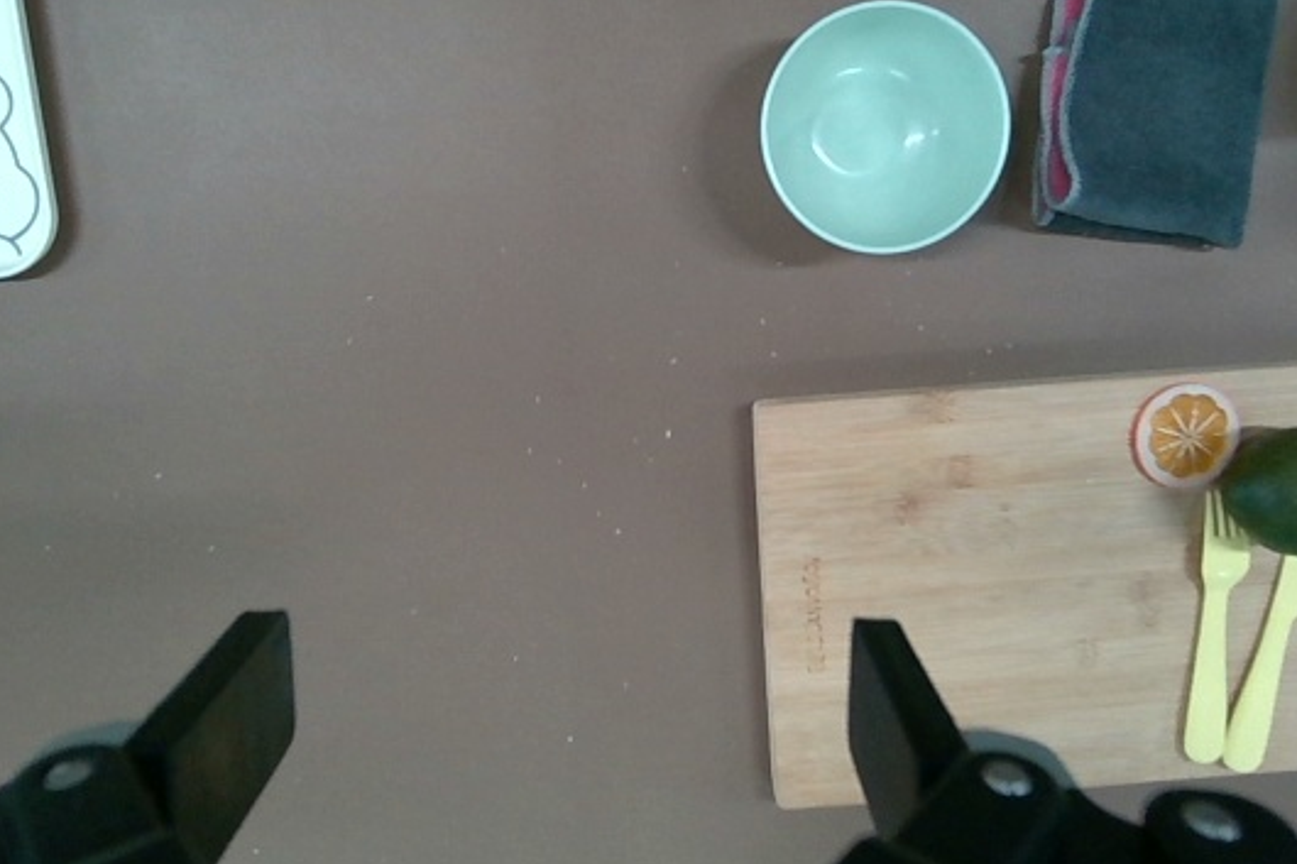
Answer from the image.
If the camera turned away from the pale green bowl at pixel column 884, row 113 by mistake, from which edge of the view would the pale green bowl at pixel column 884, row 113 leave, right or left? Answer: right
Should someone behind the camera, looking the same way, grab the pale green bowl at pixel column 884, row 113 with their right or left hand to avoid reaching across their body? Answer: right
